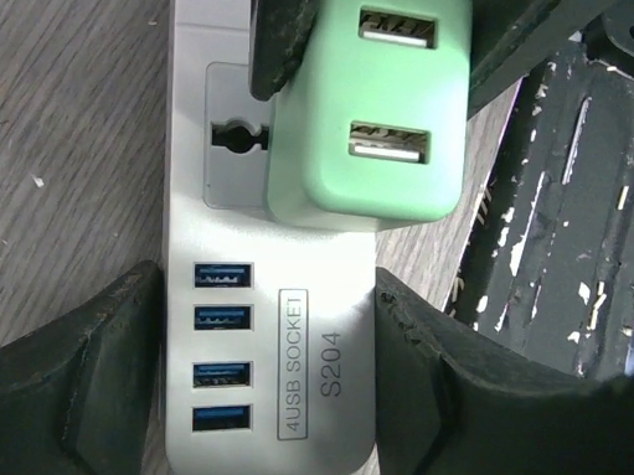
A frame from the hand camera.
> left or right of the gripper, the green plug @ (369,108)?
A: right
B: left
A
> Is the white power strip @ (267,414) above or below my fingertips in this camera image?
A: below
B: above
A
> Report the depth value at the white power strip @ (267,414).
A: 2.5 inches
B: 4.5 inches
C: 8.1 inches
B
